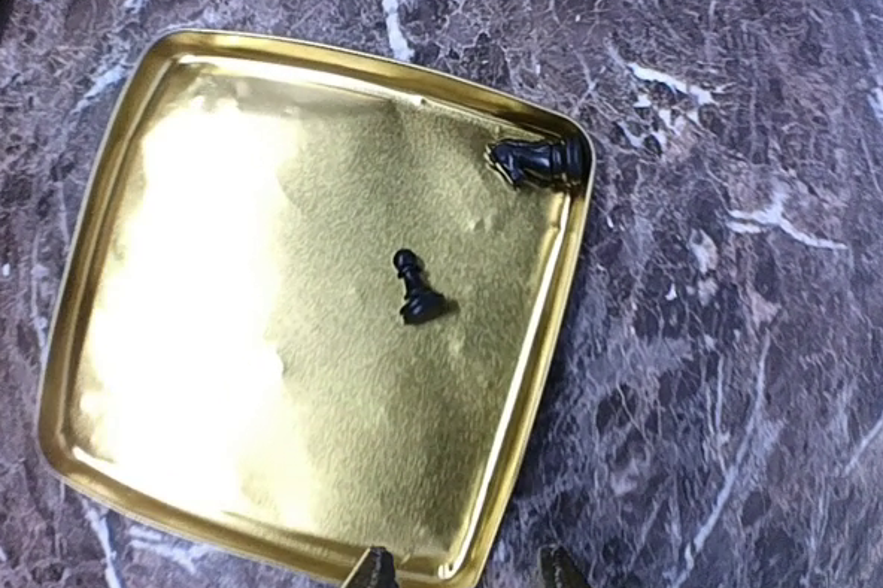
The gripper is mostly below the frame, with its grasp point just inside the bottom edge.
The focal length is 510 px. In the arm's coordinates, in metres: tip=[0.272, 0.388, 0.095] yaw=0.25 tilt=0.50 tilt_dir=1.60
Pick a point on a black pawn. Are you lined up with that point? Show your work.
Black pawn: at (425, 305)
Going straight down, the gripper lands at: (440, 470)
Error right in the image ~ -0.005 m
Error up in the image ~ 0.057 m
Image right, in the arm's axes = (cos(yaw), sin(yaw)) = (cos(0.25), sin(0.25)) = (0.969, 0.247)
Image up, in the arm's axes = (-sin(yaw), cos(yaw)) = (-0.247, 0.969)
Move = error right * image right + error up * image up = -0.005 * (0.969, 0.247) + 0.057 * (-0.247, 0.969) = (-0.019, 0.054) m
New position = tip + move = (0.272, 0.388) + (-0.019, 0.054) = (0.253, 0.442) m
Length of the move = sqrt((-0.019)**2 + 0.054**2) = 0.057 m
Lined up (within 0.02 m)? 0.057 >= 0.02, so no
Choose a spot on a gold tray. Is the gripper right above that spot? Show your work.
Gold tray: at (243, 397)
Going straight down, the gripper lands at: (440, 470)
Error right in the image ~ -0.068 m
Error up in the image ~ 0.026 m
Image right, in the arm's axes = (cos(yaw), sin(yaw)) = (cos(0.25), sin(0.25)) = (0.969, 0.247)
Image up, in the arm's axes = (-sin(yaw), cos(yaw)) = (-0.247, 0.969)
Move = error right * image right + error up * image up = -0.068 * (0.969, 0.247) + 0.026 * (-0.247, 0.969) = (-0.072, 0.008) m
New position = tip + move = (0.272, 0.388) + (-0.072, 0.008) = (0.200, 0.396) m
Length of the move = sqrt((-0.072)**2 + 0.008**2) = 0.072 m
Lined up (within 0.02 m)? 0.072 >= 0.02, so no
